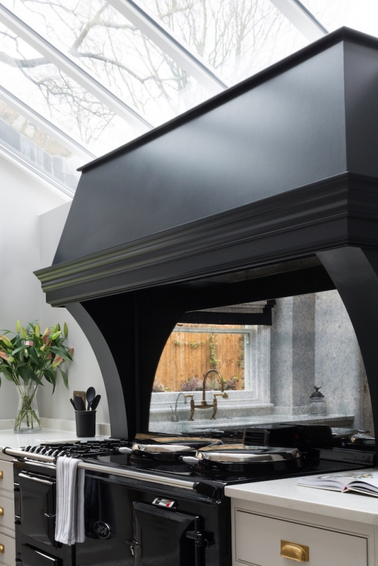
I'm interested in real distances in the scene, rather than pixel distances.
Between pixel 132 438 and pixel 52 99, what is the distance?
6.28 ft

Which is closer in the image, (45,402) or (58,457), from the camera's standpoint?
(58,457)

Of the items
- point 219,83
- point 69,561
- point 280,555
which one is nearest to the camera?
point 280,555

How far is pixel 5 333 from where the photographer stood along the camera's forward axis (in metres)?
4.68

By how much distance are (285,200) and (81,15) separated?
6.16ft

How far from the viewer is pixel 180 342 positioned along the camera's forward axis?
3431 millimetres

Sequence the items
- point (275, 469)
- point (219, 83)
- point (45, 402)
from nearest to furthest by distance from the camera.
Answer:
1. point (275, 469)
2. point (219, 83)
3. point (45, 402)

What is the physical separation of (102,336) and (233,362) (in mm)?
779

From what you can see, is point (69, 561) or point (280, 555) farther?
point (69, 561)

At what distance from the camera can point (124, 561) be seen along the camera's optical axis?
8.27 feet

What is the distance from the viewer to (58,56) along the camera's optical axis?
386cm

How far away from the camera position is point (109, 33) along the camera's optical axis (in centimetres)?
360

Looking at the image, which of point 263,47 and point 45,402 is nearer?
point 263,47

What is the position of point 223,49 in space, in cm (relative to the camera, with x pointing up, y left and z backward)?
(96, -14, -327)

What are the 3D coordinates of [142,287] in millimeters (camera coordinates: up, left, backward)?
(-20, 181, -2937)

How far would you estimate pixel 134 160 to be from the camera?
3269mm

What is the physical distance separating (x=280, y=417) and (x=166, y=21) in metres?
1.75

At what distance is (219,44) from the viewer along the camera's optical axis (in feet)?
10.7

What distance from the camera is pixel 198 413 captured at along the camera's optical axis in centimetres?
329

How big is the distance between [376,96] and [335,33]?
219mm

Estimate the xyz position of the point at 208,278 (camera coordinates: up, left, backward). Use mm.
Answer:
(12, -81, -3116)

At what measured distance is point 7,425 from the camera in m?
4.68

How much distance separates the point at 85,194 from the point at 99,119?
0.70m
